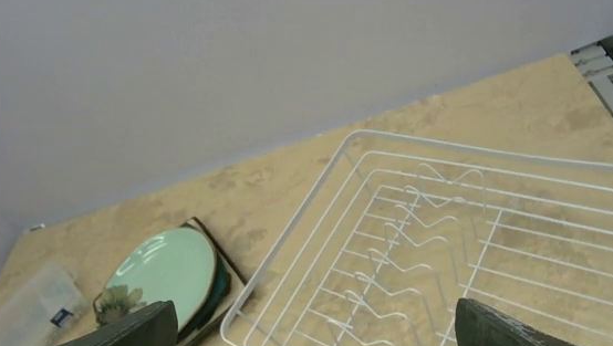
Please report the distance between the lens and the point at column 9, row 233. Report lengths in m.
1.030 metres.

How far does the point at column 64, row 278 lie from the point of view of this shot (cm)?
Estimated at 79.9 centimetres.

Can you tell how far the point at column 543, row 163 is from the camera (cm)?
The point at column 543, row 163 sits about 60.2 centimetres away.

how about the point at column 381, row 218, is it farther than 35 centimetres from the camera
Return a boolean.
true

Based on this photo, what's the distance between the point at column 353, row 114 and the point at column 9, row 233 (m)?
~0.779 metres

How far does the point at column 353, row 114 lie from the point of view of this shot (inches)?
I'd estimate 32.4 inches.

